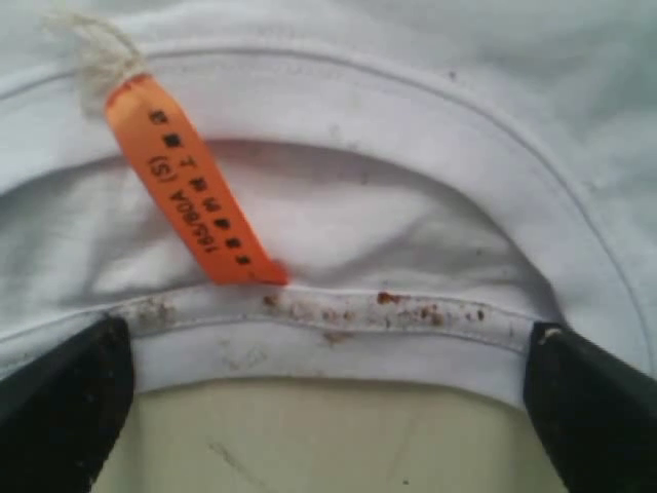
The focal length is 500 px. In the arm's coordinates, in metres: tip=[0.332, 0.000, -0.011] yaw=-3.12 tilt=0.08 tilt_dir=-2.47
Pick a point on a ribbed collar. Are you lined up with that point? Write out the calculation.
Ribbed collar: pixel (339, 344)
Going straight down, the gripper lands at: (332, 350)
Error right in the image ≈ 0.001 m
Error up in the image ≈ 0.001 m
Image right, in the arm's axes = (cos(yaw), sin(yaw)) = (cos(-3.12), sin(-3.12)) = (-1.000, -0.022)
Image up, in the arm's axes = (-sin(yaw), cos(yaw)) = (0.022, -1.000)
Move = error right × image right + error up × image up = 0.001 × (-1.000, -0.022) + 0.001 × (0.022, -1.000) = (-0.001, -0.001) m
Goal = tip + move = (0.332, 0.000) + (-0.001, -0.001) = (0.331, -0.001) m
Length of the move = √((-0.001)² + (-0.001)²) = 0.001 m
Lined up (within 0.02 m)? 0.001 < 0.02, so yes
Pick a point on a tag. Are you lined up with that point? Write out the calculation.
Tag: pixel (190, 185)
Going straight down, the gripper lands at: (332, 350)
Error right in the image ≈ -0.029 m
Error up in the image ≈ 0.044 m
Image right, in the arm's axes = (cos(yaw), sin(yaw)) = (cos(-3.12), sin(-3.12)) = (-1.000, -0.022)
Image up, in the arm's axes = (-sin(yaw), cos(yaw)) = (0.022, -1.000)
Move = error right × image right + error up × image up = -0.029 × (-1.000, -0.022) + 0.044 × (0.022, -1.000) = (0.030, -0.043) m
Goal = tip + move = (0.332, 0.000) + (0.030, -0.043) = (0.362, -0.043) m
Length of the move = √(0.030² + (-0.043)²) = 0.052 m
Lined up (within 0.02 m)? 0.052 ≥ 0.02, so no
